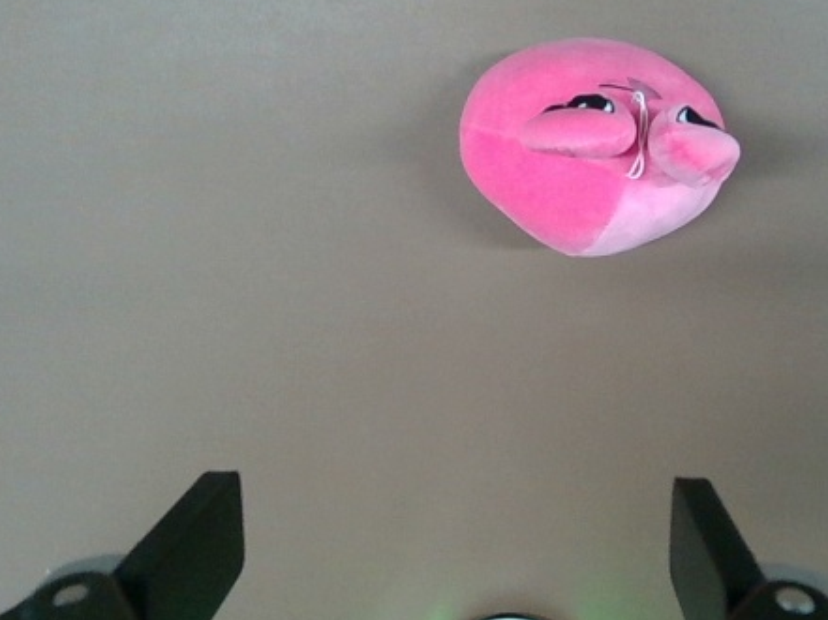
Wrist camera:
Q1. From the jaws, how far left or right is the pink toy (inches)? Answer in JSON. Count left as positive.
A1. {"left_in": -2.3}

Q2. camera view, up or down, to get the fingers pointed at the pink toy
Answer in JSON.
A2. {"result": "up"}

Q3. How far is the pink toy from me, looking through this camera (inches)? Answer in JSON.
A3. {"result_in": 15.4}

